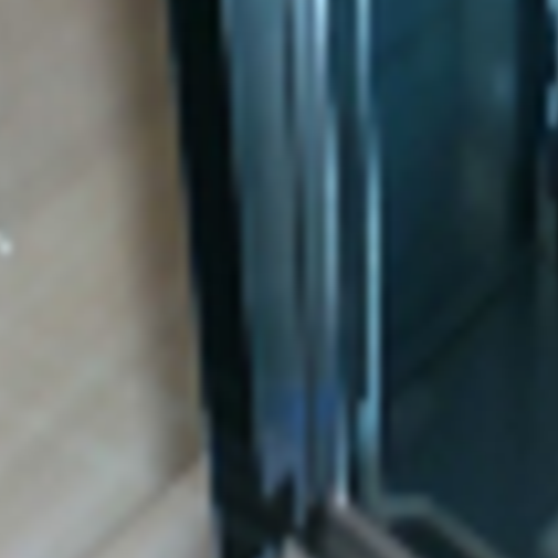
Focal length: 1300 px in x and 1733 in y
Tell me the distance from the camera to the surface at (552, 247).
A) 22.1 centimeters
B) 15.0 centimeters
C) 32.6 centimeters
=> C
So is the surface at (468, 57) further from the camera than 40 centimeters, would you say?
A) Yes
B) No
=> B
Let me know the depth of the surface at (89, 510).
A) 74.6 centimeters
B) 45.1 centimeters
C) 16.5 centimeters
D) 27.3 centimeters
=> D
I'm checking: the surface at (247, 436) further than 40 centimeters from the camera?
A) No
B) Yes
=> A
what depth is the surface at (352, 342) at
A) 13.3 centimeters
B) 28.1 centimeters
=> B
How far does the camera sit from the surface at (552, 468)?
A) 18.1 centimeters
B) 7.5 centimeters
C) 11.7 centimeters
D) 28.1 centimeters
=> D
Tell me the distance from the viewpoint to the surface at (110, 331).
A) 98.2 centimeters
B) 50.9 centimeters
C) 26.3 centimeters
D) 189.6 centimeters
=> C
